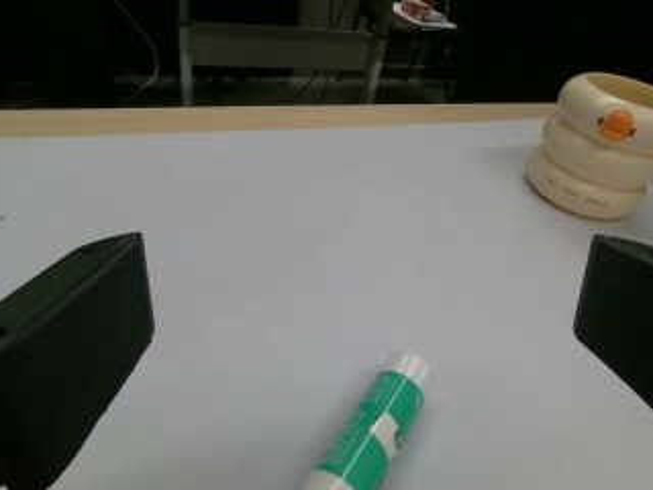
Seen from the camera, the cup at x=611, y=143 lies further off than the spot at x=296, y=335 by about 3.8 inches.
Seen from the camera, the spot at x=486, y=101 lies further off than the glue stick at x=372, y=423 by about 51.3 inches.
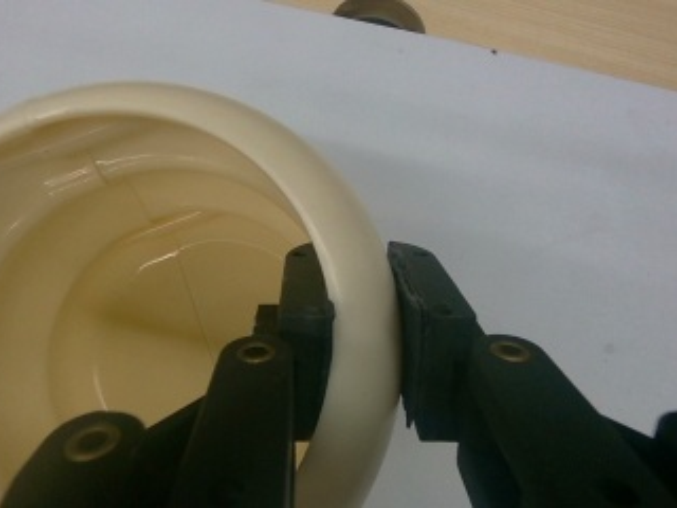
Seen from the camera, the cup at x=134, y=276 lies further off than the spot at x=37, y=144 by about 1.8 inches.
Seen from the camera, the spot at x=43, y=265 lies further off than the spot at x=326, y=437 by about 2.6 inches.
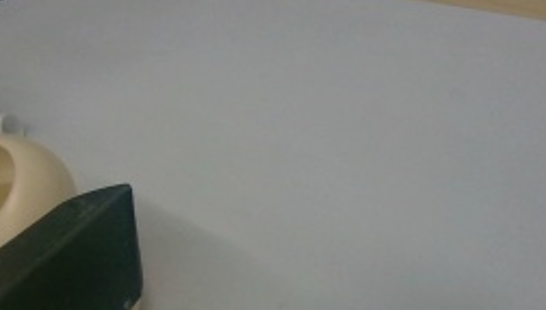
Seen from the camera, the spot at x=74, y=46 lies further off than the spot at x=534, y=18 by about 2.9 inches.
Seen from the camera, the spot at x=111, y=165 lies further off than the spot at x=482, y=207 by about 3.4 inches.
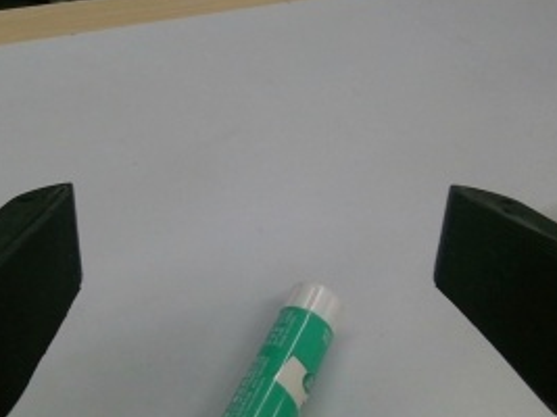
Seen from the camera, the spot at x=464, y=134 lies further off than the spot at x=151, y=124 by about 1.7 inches.
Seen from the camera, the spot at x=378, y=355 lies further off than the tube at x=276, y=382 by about 1.6 inches.
